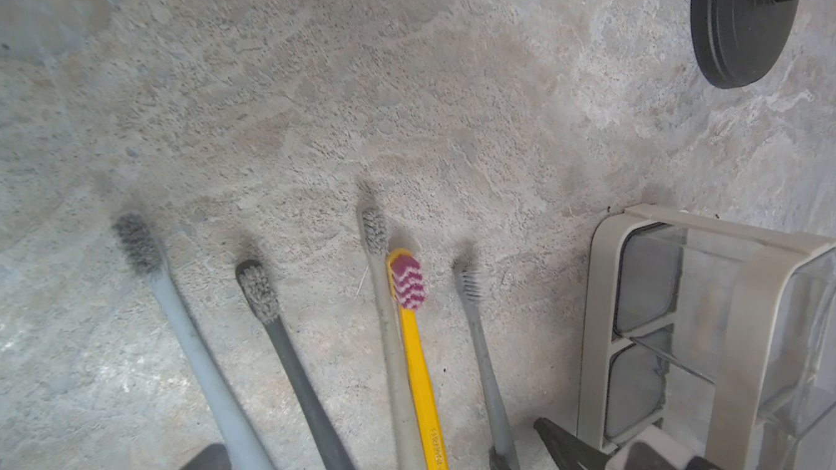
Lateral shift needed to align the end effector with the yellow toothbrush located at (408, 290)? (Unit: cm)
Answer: Looks like 1.0 centimeters left.
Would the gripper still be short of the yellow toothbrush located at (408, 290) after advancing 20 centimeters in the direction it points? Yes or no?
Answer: no
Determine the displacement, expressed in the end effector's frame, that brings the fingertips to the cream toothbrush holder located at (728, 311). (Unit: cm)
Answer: The TCP reaches the cream toothbrush holder located at (728, 311) after a tool-frame translation of 14.2 centimeters right, 3.9 centimeters down and 9.7 centimeters forward.
